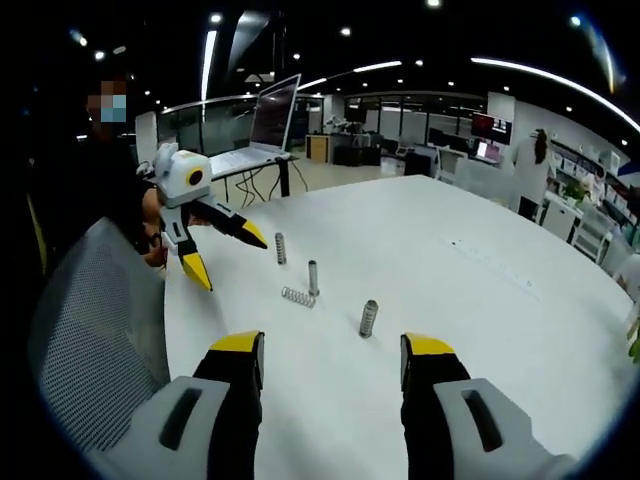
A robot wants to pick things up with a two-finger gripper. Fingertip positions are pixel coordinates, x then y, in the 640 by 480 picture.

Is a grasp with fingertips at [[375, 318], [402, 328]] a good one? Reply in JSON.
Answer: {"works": false, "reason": "finger_hits_object"}

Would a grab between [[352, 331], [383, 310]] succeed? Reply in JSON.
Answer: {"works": true}

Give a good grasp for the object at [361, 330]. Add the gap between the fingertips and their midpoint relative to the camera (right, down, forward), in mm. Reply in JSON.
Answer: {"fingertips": [[357, 307], [380, 335]], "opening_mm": 50, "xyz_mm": [47, 91, 236]}

